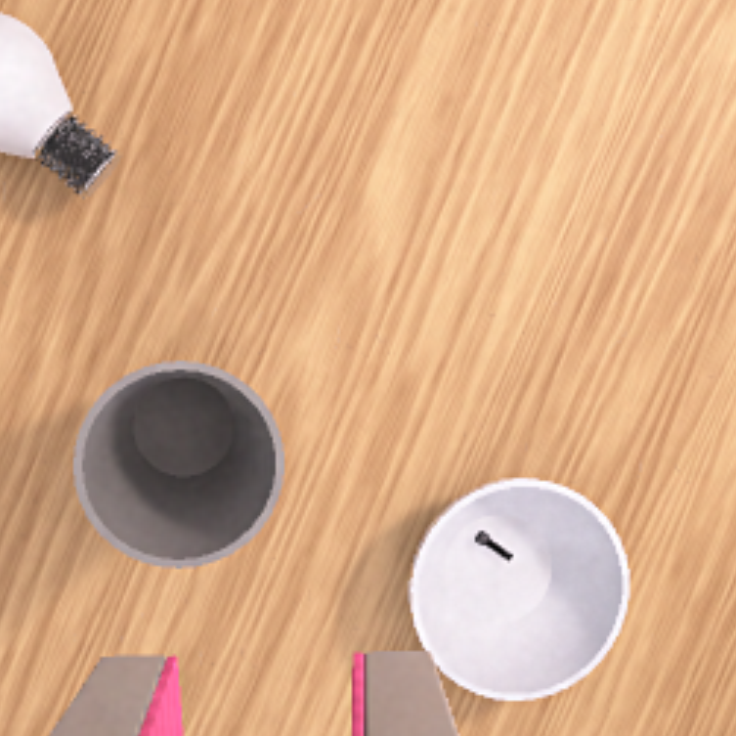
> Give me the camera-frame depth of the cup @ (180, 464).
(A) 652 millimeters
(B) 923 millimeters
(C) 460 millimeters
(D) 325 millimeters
C
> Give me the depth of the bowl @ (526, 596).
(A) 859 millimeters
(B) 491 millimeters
B
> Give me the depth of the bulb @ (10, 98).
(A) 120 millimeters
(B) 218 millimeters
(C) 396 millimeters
C
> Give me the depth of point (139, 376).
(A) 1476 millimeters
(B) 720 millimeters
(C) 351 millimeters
C
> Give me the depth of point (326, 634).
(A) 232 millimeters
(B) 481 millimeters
B
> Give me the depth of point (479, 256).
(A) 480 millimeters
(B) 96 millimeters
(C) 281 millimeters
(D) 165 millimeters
A
